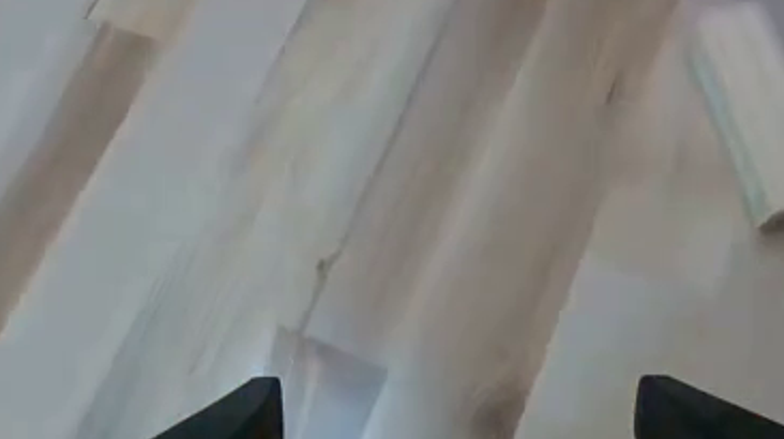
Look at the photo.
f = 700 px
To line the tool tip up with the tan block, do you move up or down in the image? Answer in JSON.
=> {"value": "up"}
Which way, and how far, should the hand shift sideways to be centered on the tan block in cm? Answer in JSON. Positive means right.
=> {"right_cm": 10.9}
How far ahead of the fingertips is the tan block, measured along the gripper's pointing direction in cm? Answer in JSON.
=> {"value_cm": 13.1}
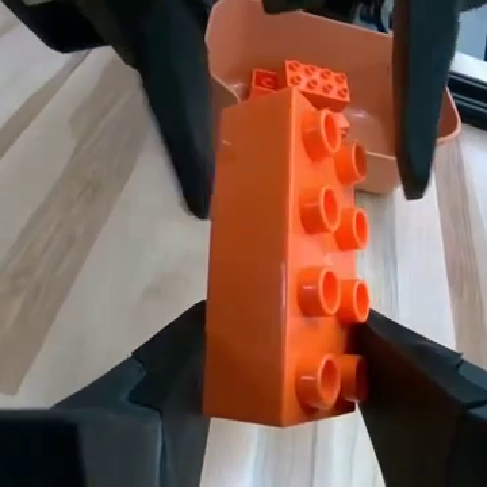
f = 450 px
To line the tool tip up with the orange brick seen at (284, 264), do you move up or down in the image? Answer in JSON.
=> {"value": "up"}
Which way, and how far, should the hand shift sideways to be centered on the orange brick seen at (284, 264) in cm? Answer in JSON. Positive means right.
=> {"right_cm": -0.3}
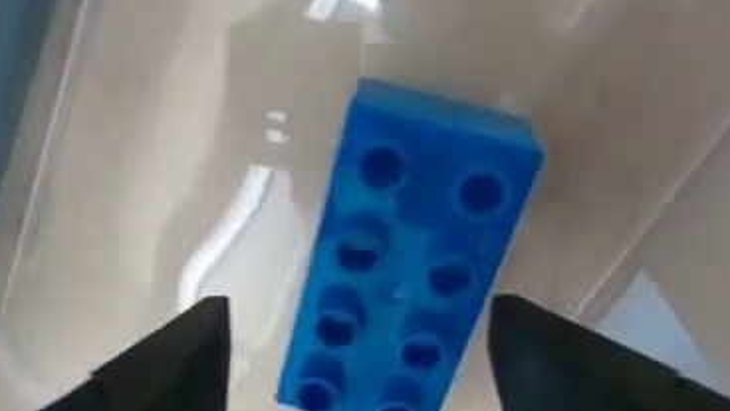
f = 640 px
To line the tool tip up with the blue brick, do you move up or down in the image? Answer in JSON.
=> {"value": "up"}
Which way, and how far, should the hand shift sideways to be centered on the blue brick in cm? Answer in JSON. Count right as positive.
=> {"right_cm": 0.8}
